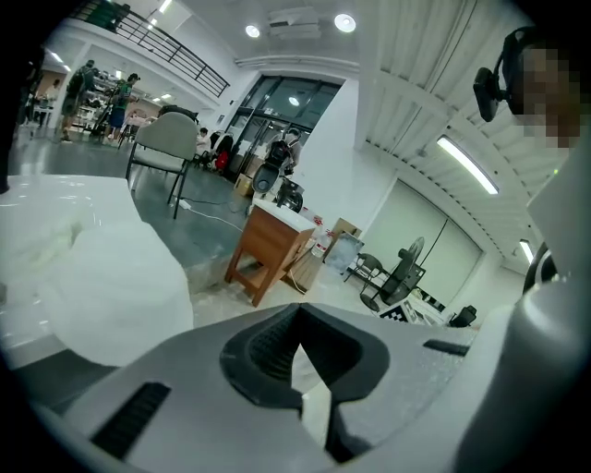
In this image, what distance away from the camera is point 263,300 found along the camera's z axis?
1.19 m

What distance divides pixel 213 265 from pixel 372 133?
3.55 metres

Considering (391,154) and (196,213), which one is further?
(391,154)

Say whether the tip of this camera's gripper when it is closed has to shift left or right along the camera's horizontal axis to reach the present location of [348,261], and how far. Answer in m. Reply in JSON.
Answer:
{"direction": "right", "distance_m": 1.073}

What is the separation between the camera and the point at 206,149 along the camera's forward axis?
3.54 metres

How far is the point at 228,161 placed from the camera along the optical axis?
14.163 feet

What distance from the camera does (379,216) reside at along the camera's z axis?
3.04m

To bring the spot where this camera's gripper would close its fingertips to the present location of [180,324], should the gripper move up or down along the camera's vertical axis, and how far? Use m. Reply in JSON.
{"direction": "down", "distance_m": 0.069}

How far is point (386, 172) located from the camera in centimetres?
283.6

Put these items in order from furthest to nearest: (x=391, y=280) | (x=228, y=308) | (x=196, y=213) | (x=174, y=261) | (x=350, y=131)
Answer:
(x=350, y=131) > (x=391, y=280) > (x=196, y=213) > (x=228, y=308) > (x=174, y=261)

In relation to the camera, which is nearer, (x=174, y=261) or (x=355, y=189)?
(x=174, y=261)

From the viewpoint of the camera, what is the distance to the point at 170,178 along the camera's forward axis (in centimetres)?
175.1

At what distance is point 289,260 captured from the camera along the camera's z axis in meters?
1.12

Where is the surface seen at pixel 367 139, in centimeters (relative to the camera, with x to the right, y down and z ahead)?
(166.6, -220.0, 270.2)

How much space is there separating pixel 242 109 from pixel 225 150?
188.8cm

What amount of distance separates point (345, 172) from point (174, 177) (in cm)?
356.9

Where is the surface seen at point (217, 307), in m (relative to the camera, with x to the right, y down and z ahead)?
(-0.583, 0.541, 0.885)

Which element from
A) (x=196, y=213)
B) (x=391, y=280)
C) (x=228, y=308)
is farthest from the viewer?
(x=391, y=280)

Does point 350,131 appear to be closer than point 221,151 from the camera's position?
Yes

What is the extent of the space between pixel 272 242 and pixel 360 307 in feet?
6.16

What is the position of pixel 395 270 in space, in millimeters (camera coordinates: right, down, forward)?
(1733, 636, 2114)

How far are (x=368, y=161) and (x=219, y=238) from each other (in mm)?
3495

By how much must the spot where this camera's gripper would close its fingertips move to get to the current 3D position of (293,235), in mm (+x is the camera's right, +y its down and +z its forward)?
(-30, -46, 792)

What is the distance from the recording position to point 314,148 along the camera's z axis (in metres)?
3.26

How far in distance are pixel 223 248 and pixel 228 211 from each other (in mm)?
998

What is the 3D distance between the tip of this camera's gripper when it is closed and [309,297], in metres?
1.64

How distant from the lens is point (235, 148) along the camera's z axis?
4254 millimetres
